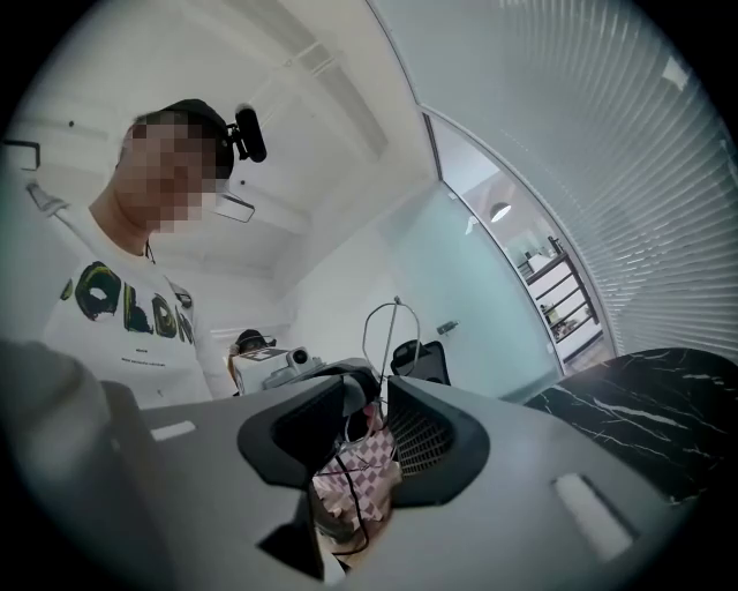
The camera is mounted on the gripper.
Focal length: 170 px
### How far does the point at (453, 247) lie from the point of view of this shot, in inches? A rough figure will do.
It's about 59 inches away.

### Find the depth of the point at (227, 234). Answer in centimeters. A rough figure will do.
Somewhere near 172 centimeters.

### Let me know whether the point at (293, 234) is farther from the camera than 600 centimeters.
no

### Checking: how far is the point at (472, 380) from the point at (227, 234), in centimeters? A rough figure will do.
It's about 316 centimeters.

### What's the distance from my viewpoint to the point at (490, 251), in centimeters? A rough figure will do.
Around 137 centimeters.

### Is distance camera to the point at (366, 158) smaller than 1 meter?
no

